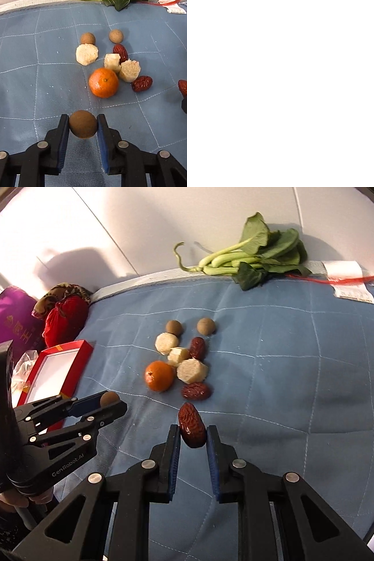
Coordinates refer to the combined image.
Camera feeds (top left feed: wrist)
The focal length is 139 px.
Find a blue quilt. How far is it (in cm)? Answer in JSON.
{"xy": [17, 79], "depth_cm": 17.3}
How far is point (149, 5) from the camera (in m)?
0.26
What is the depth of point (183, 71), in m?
0.18
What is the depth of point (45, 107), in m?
0.16
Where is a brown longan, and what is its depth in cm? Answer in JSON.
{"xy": [83, 124], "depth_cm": 10.7}
